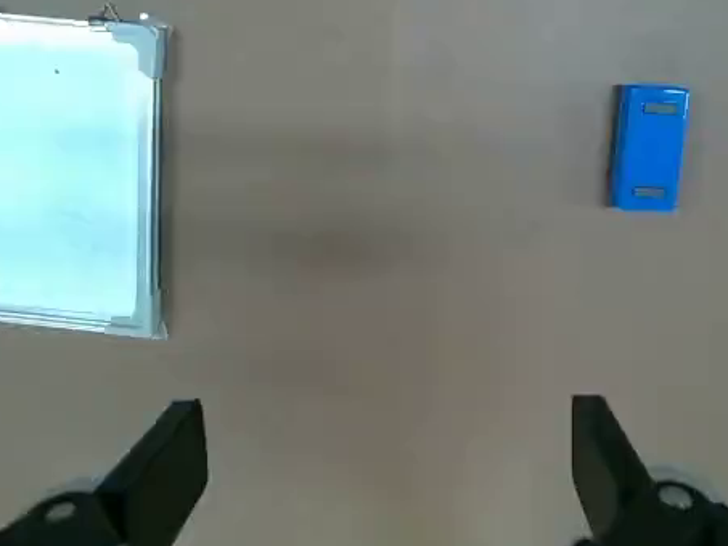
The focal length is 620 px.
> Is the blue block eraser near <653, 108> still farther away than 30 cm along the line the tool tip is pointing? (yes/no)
yes
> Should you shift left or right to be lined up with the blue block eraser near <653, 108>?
right
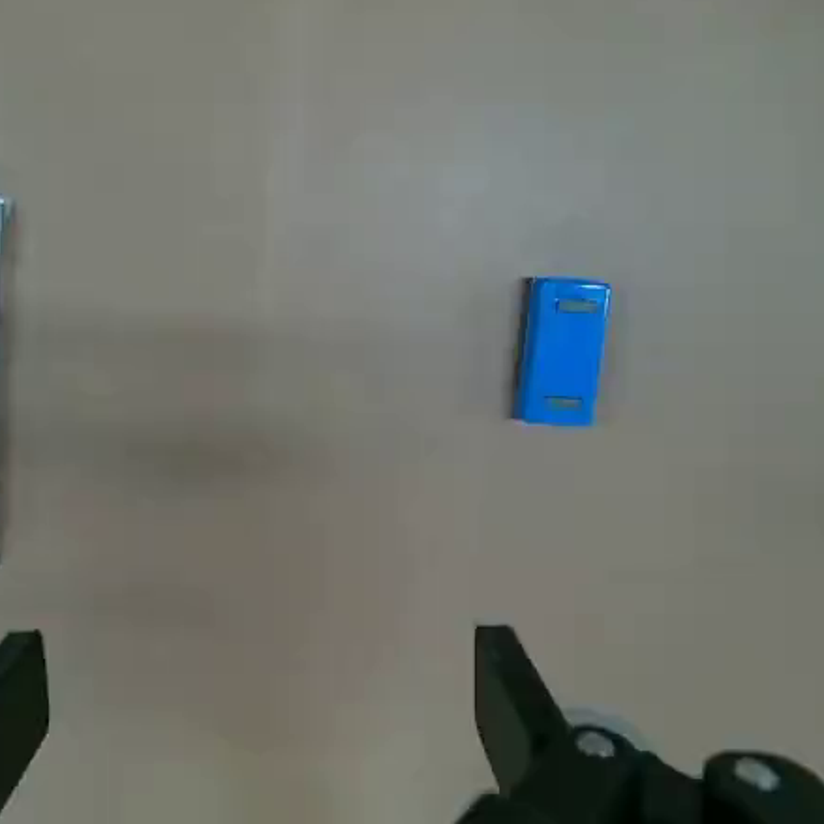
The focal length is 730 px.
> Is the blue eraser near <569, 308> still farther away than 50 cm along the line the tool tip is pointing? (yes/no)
no
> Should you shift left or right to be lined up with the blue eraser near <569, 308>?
right
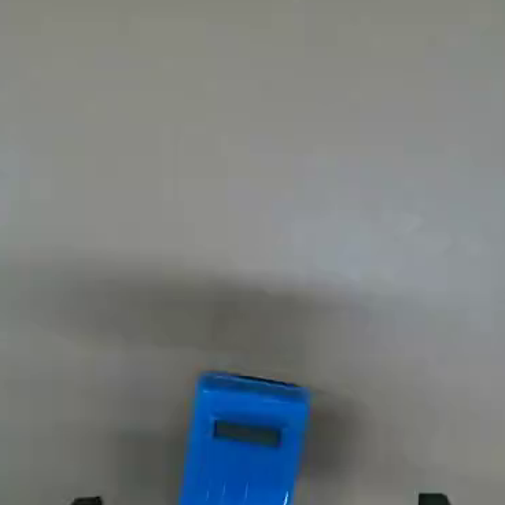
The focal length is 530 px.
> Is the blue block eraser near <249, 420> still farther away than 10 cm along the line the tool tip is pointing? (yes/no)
no
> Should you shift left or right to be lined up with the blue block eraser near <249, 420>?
left
